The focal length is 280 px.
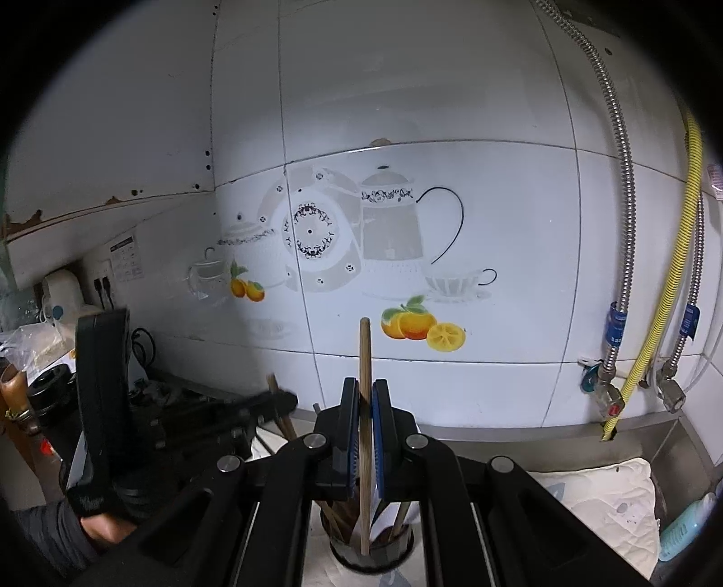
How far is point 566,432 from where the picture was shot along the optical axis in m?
0.289

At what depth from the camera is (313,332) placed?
0.363m

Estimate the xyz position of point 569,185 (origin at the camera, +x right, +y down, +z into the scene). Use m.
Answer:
(0.213, -0.131, 0.205)

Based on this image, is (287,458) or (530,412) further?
(530,412)

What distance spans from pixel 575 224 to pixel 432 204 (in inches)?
6.27

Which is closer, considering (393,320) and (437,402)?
(393,320)

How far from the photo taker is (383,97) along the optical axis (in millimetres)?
229

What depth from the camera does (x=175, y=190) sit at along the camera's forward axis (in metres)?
0.260

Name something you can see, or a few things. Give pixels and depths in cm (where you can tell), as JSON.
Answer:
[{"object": "yellow hose", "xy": [668, 289]}, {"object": "lighter wooden chopstick", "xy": [365, 406], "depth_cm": 11.4}]

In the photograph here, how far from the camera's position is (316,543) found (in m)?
0.288

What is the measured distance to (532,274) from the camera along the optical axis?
254 millimetres

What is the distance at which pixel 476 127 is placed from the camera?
0.216 m

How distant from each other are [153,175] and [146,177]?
1.1 cm

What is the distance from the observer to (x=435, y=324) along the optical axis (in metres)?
0.309

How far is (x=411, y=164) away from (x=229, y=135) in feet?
0.825

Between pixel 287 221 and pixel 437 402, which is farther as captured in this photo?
pixel 437 402

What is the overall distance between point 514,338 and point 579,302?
9.1cm

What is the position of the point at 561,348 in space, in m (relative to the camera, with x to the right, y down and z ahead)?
(0.238, 0.043, 0.270)
